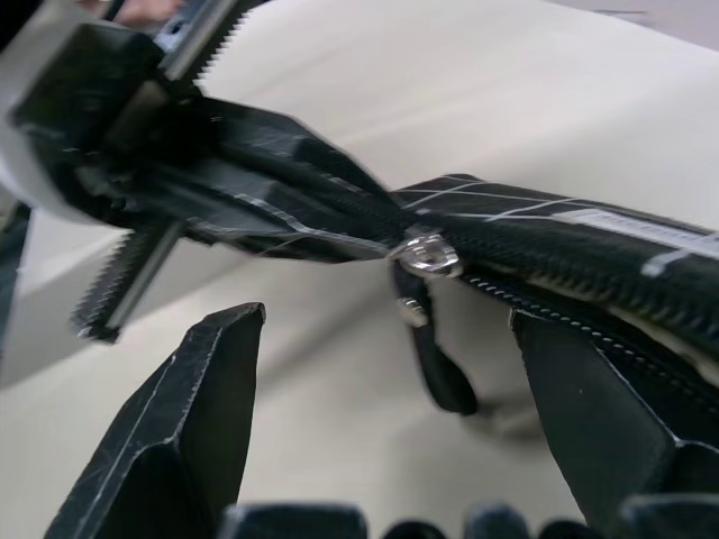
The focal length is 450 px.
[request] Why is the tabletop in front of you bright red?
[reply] The tabletop isn't red; it is a plain off-white or cream colour.
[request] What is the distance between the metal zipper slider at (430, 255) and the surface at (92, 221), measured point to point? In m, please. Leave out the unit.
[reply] 0.093
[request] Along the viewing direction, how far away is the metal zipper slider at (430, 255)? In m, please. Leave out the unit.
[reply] 0.089
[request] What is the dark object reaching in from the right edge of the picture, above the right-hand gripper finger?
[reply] It is a black zippered pouch with thin white lines on its fabric.
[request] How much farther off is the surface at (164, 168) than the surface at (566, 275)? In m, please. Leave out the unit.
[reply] 0.036
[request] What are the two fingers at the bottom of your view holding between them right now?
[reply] Nothing; they're open.
